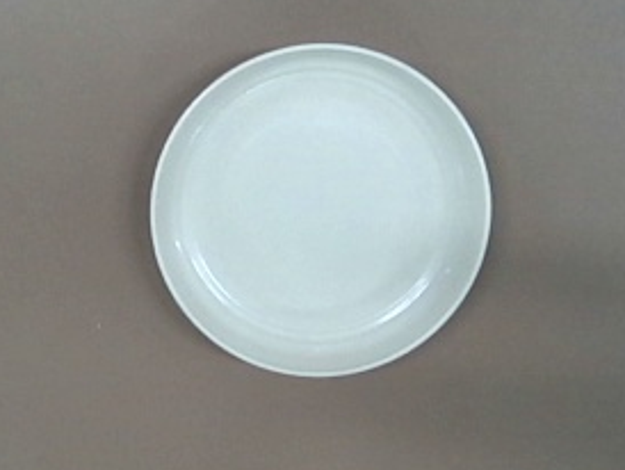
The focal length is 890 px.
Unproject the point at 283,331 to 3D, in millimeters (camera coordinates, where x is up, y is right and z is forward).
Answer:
(-60, -19, 551)

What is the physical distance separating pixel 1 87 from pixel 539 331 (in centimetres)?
36.6

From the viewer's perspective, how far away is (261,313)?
55.0 cm

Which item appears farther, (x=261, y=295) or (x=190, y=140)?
(x=261, y=295)

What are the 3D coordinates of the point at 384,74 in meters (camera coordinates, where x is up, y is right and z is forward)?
(0.092, 0.040, 0.510)

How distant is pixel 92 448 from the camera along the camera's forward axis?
574 millimetres

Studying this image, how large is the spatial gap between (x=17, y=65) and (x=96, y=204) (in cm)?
9.7

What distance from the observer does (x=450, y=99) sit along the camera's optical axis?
53.4cm

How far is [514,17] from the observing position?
52.5 centimetres

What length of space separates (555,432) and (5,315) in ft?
1.19

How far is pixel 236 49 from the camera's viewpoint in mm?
522

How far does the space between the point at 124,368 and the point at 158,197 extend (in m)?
0.12

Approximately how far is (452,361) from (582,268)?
0.10 metres

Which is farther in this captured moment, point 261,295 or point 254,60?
point 261,295

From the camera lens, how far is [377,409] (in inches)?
22.62

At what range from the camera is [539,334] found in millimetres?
568

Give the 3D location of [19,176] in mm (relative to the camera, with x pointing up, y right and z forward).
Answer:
(36, -182, 533)

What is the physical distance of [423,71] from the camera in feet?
1.74

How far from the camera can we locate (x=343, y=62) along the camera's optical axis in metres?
0.51

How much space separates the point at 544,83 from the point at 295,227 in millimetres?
169
